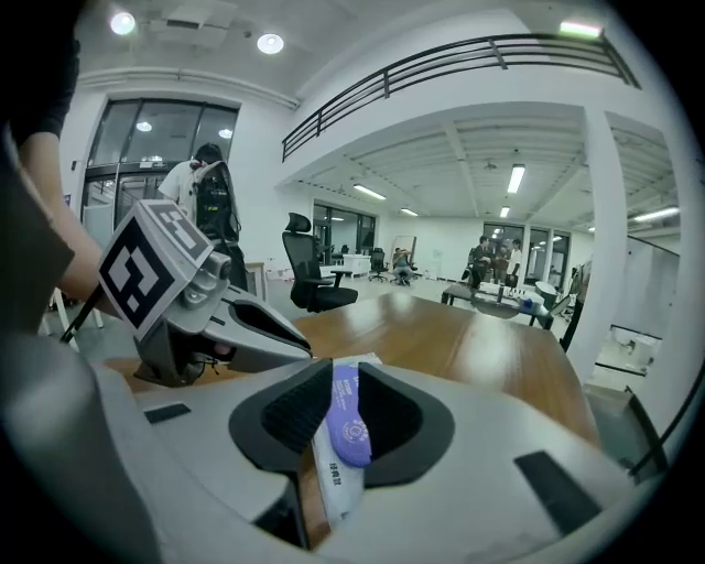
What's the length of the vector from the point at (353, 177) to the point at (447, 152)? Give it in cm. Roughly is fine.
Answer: 217 cm
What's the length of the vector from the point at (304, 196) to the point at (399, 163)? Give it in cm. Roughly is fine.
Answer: 267 cm
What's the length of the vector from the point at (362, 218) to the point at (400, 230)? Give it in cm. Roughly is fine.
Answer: 155 cm
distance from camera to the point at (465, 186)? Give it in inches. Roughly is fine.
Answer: 118 in
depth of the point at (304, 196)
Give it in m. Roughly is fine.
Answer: 4.21 m
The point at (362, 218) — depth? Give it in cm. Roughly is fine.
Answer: 578 cm
